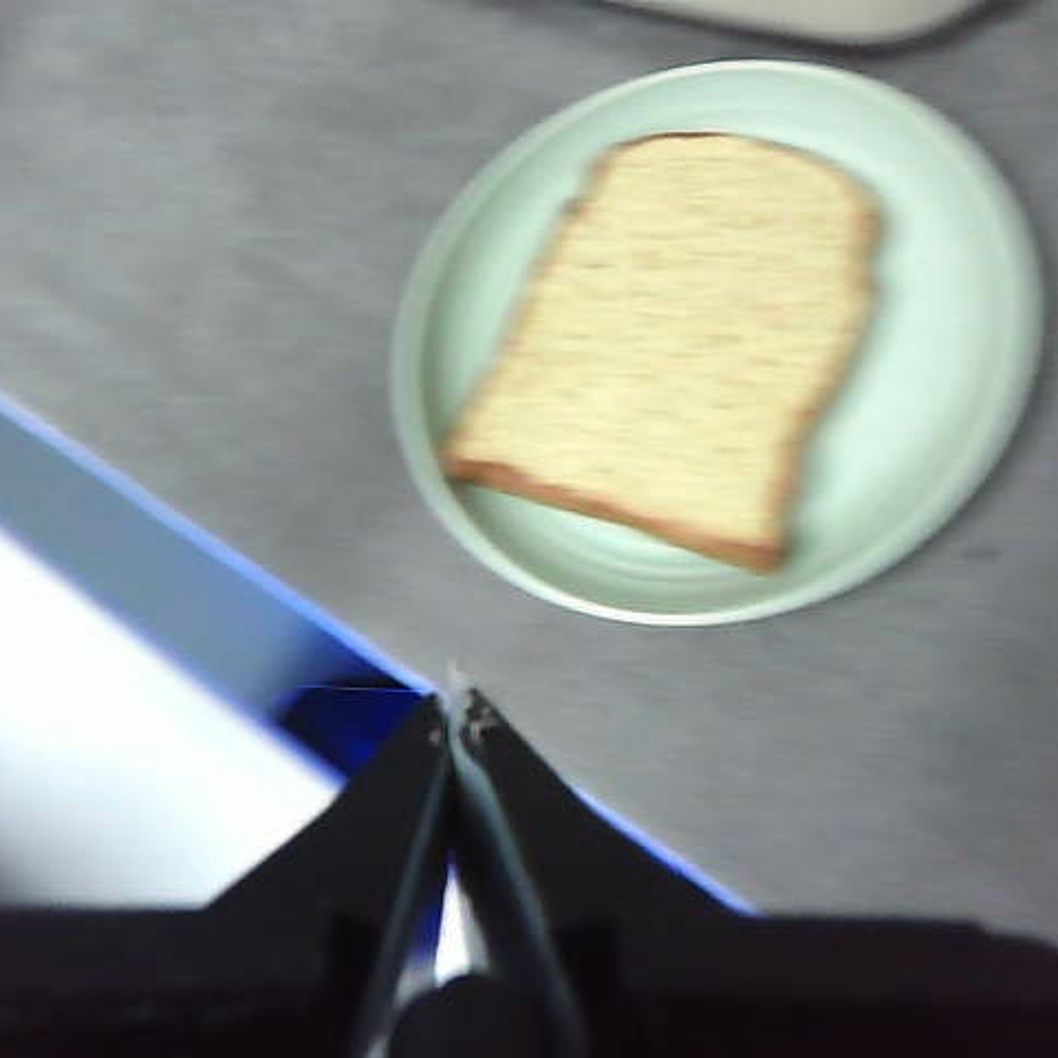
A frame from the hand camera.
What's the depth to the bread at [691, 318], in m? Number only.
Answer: 0.328
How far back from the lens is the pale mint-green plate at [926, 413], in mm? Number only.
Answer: 311
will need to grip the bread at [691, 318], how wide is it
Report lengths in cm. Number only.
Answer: 10.8
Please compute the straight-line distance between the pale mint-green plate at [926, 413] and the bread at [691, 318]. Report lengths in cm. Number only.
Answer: 7.9
